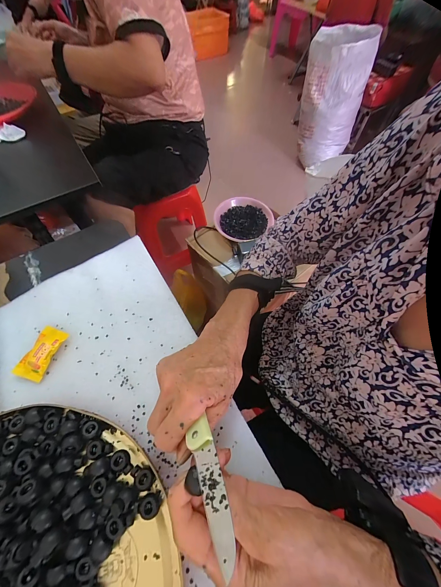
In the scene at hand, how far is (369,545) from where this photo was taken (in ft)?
0.60

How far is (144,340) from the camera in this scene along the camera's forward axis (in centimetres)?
28.6

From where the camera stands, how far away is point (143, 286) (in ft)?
1.05

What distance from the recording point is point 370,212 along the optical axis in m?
0.23

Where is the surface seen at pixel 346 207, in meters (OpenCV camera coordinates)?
(0.141, -0.097, 0.256)

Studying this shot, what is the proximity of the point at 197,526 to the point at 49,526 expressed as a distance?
0.13 meters

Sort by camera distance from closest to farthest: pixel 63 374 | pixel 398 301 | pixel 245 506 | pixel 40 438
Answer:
pixel 245 506
pixel 398 301
pixel 40 438
pixel 63 374

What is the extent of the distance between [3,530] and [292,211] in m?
0.45

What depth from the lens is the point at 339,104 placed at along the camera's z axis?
4.153 ft

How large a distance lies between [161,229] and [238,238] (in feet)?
2.89

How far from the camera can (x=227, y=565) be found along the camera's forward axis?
123 mm

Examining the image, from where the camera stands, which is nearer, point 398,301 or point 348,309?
point 398,301

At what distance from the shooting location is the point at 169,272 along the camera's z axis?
1.23 m

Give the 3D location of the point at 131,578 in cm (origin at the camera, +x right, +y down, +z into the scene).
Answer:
(-7.3, 23.6, 18.8)

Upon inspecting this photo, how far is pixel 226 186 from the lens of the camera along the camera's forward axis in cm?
186.3

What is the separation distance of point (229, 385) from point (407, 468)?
281 mm

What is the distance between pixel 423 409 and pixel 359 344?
0.07 meters

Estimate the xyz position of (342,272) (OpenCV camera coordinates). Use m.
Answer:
(0.139, -0.023, 0.258)

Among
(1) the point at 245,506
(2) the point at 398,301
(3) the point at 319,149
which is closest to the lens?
(1) the point at 245,506

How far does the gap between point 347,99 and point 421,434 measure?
64.82 inches

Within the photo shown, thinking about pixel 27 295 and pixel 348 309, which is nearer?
pixel 348 309

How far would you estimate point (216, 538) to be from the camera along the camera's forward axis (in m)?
0.14

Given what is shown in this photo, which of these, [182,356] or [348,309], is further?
[348,309]
